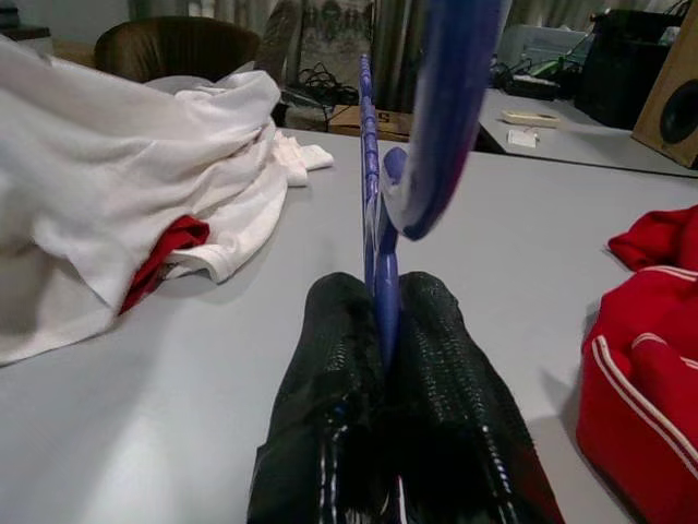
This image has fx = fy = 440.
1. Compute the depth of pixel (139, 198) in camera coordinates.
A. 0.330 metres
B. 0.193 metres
A
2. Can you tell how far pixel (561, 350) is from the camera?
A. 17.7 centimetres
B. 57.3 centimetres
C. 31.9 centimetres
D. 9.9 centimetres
C
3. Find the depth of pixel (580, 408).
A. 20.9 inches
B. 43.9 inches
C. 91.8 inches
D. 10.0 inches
D
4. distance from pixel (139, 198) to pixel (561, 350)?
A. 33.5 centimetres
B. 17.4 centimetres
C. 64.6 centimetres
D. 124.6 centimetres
A
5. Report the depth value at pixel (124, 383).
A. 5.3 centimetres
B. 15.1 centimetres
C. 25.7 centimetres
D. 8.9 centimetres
C
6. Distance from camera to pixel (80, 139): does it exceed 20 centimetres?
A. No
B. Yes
B
